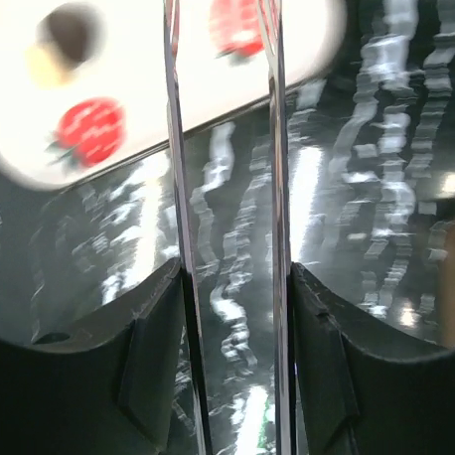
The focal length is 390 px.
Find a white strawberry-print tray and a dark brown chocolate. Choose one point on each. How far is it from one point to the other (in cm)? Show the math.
White strawberry-print tray: pixel (55, 137), depth ≈ 28.2 cm
Dark brown chocolate: pixel (70, 24), depth ≈ 26.1 cm
Offset in the image plane ≈ 7.5 cm
Depth offset = 28.2 − 26.1 = 2.1 cm
Total distance = √(offset in the image plane² + depth offset²) = √(7.5² + 2.1²) = 7.8 cm
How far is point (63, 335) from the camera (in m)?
0.08
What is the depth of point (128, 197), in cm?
30.1
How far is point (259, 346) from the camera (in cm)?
34.0
